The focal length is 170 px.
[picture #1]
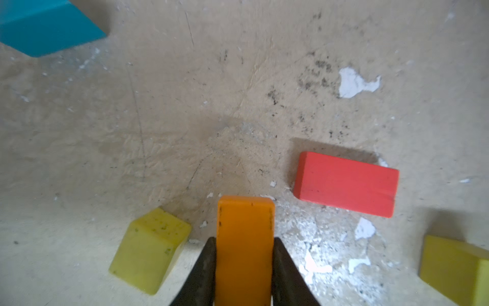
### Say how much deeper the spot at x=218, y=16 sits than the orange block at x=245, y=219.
4.4 centimeters

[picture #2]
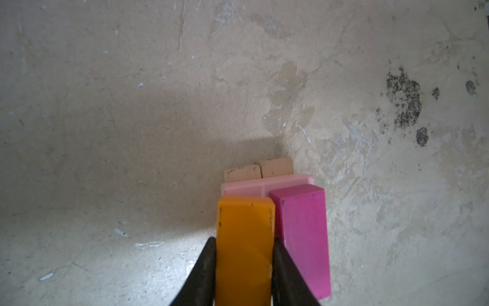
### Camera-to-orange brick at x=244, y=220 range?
8.5 centimeters

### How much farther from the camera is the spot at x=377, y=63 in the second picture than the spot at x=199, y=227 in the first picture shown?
4.2 centimeters

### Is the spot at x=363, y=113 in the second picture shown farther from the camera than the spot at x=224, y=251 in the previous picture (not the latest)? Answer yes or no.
yes

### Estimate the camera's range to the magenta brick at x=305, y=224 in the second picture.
9.6 centimeters

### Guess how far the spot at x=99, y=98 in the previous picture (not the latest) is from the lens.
12.8 centimeters

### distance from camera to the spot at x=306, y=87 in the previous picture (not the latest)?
12.6 centimeters

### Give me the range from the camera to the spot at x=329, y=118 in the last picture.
15.2 centimeters

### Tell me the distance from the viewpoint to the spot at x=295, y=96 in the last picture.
14.4 centimeters

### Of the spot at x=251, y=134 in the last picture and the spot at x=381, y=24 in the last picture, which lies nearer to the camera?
the spot at x=251, y=134 in the last picture

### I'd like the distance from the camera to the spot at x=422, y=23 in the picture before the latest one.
12.6 centimeters

